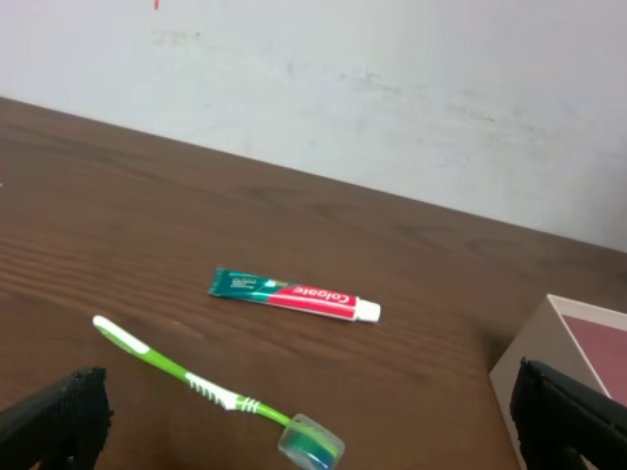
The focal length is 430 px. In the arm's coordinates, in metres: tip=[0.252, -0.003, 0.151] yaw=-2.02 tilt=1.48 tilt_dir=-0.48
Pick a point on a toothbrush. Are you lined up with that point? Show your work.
Toothbrush: pixel (312, 445)
Where the gripper would land if lowered vertically: below the image
Offset right in the image ~ 0.050 m
Offset up in the image ~ 0.085 m
Image right, in the arm's axes = (cos(yaw), sin(yaw)) = (cos(-2.02), sin(-2.02)) = (-0.434, -0.901)
Image up, in the arm's axes = (-sin(yaw), cos(yaw)) = (0.901, -0.434)
Move = offset right * image right + offset up * image up = 0.050 * (-0.434, -0.901) + 0.085 * (0.901, -0.434) = (0.055, -0.082) m
Target = tip + move = (0.252, -0.003) + (0.055, -0.082) = (0.307, -0.085) m
Distance to move = sqrt(0.055**2 + (-0.082)**2) = 0.099 m
Lined up (within 0.02 m)? 0.099 >= 0.02, so no
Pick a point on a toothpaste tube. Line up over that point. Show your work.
Toothpaste tube: pixel (242, 286)
Where the gripper would land if lowered vertically: below the image
Offset right in the image ~ -0.008 m
Offset up in the image ~ 0.222 m
Image right, in the arm's axes = (cos(yaw), sin(yaw)) = (cos(-2.02), sin(-2.02)) = (-0.434, -0.901)
Image up, in the arm's axes = (-sin(yaw), cos(yaw)) = (0.901, -0.434)
Move = offset right * image right + offset up * image up = -0.008 * (-0.434, -0.901) + 0.222 * (0.901, -0.434) = (0.203, -0.089) m
Target = tip + move = (0.252, -0.003) + (0.203, -0.089) = (0.455, -0.092) m
Distance to move = sqrt(0.203**2 + (-0.089)**2) = 0.222 m
Lined up already (within 0.02 m)? 0.222 >= 0.02, so no
